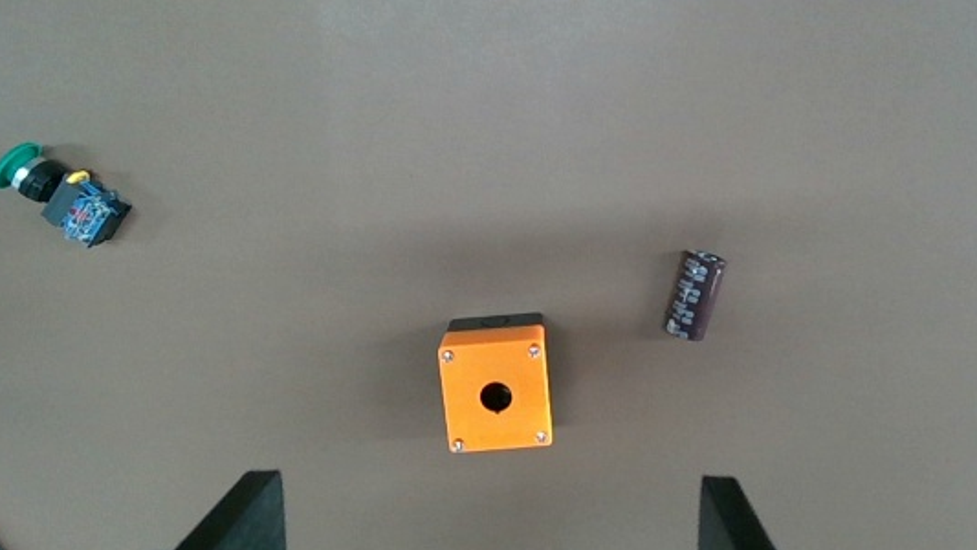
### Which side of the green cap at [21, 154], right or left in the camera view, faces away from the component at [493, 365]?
Left

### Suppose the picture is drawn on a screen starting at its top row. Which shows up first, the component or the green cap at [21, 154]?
The green cap

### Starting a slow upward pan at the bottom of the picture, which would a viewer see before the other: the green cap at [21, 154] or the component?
The component

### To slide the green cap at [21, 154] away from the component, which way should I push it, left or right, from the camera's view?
Left

